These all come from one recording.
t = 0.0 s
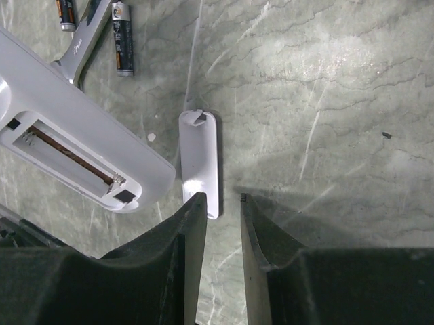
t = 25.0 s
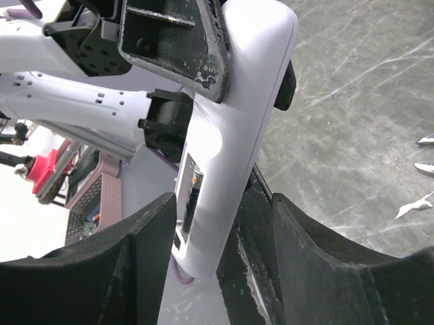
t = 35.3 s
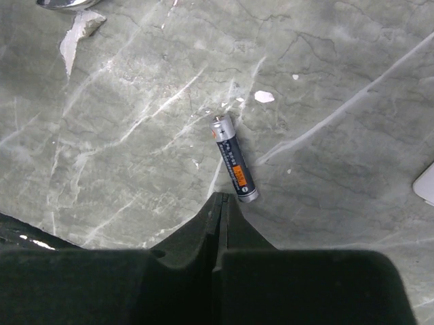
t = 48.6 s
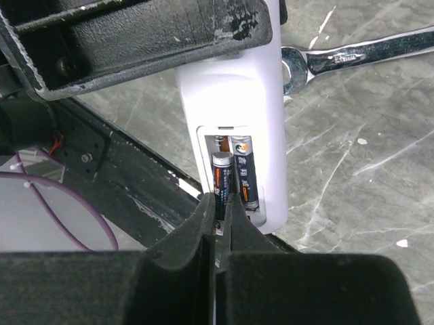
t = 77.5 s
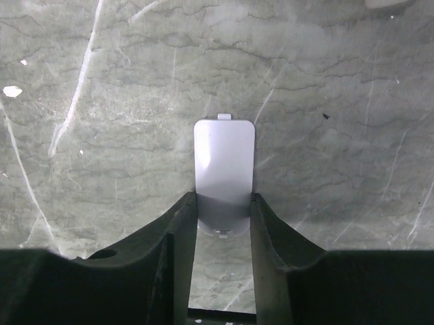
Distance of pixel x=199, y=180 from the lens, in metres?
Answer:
0.147 m
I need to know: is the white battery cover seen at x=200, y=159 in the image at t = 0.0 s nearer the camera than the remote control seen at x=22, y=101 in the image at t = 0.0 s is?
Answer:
no
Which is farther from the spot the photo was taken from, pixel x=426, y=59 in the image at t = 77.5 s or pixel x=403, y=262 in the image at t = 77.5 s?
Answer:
pixel x=426, y=59 in the image at t = 77.5 s
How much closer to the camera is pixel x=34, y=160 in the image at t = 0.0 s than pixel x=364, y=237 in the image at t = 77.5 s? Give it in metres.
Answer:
0.023 m
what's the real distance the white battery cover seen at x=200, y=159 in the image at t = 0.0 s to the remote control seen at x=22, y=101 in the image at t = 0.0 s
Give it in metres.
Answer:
0.084 m
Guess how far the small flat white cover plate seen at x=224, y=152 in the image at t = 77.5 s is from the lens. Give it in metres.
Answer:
0.139 m
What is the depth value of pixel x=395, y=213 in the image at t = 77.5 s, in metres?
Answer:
0.150 m
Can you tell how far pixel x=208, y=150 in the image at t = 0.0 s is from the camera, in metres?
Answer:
0.159 m
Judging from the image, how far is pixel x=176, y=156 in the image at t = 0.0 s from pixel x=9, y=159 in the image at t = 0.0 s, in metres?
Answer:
0.363 m
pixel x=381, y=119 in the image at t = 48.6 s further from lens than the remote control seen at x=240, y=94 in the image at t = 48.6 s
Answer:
yes
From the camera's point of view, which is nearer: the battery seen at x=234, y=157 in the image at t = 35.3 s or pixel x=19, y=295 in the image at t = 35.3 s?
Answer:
pixel x=19, y=295 in the image at t = 35.3 s
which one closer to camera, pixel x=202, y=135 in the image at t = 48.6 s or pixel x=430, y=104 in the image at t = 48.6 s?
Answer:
pixel x=202, y=135 in the image at t = 48.6 s
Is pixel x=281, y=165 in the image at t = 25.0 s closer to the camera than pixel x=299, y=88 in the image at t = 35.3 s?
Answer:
no
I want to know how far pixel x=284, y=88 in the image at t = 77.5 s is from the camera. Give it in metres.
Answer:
0.124 m
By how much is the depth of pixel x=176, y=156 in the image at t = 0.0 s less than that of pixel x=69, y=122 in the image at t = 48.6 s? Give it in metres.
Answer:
0.196 m
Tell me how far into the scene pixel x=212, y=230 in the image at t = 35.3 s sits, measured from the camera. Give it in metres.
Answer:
0.093 m
